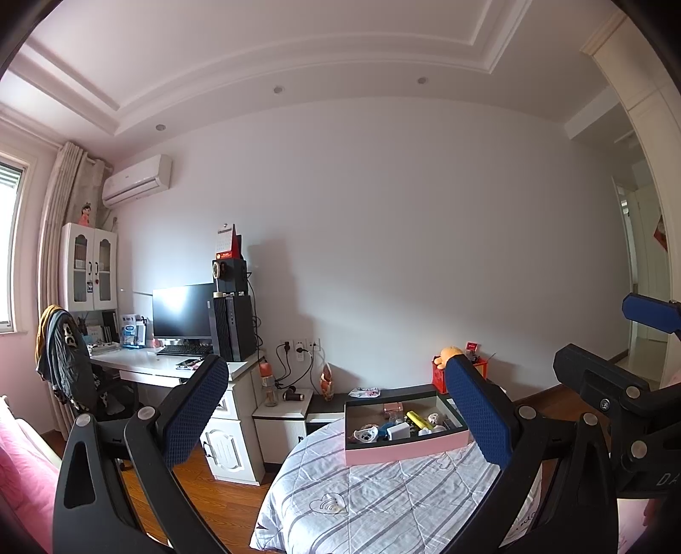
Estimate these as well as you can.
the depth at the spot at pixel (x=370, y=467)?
1.4 ft.
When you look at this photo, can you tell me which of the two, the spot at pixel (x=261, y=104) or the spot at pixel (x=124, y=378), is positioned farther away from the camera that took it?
The spot at pixel (x=261, y=104).
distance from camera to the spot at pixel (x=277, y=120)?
5.7 ft.
